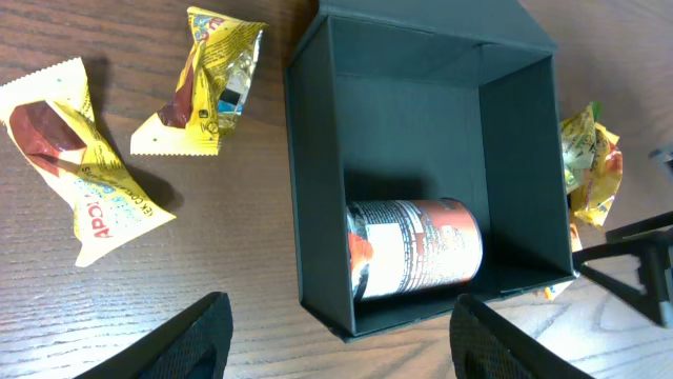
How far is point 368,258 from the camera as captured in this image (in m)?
0.20

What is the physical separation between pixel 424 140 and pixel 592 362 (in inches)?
13.02

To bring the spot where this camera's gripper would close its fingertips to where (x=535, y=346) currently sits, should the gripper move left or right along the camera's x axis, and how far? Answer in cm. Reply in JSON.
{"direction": "right", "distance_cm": 3.9}

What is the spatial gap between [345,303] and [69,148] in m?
0.17

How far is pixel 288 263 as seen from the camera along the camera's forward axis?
0.827 ft

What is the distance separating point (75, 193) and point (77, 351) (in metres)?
0.09

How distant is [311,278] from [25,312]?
163 mm

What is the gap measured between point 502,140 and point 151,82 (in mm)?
289

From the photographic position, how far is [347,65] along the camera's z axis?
0.26 m

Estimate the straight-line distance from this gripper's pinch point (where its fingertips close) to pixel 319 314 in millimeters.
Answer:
136

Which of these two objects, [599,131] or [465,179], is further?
[599,131]

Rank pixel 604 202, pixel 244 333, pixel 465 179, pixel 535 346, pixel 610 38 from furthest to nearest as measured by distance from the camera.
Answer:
pixel 610 38 → pixel 604 202 → pixel 465 179 → pixel 244 333 → pixel 535 346

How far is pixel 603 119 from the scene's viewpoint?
432mm

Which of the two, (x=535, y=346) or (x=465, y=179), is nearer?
(x=535, y=346)

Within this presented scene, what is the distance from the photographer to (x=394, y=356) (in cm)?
28.2

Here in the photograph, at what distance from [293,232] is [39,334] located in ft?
0.52

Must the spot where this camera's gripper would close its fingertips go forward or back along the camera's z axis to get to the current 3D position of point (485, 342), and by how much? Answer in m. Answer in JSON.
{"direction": "back", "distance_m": 0.021}

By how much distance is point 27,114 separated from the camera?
174 millimetres

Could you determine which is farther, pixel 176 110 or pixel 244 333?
pixel 244 333

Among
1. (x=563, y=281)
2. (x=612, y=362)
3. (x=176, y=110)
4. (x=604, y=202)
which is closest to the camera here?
(x=176, y=110)

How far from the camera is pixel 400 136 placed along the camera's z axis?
29.6 cm

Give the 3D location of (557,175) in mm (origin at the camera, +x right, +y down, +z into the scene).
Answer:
(171, -12, 266)

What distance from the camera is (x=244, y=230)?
24.1 centimetres

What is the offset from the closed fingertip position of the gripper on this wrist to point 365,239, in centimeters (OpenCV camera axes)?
(1.6, -0.5, 10.6)

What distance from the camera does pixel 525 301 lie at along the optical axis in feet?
1.15

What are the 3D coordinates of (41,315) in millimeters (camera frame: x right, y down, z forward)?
(-169, 71, 192)

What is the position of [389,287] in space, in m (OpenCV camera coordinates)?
(0.031, 0.061, 0.212)
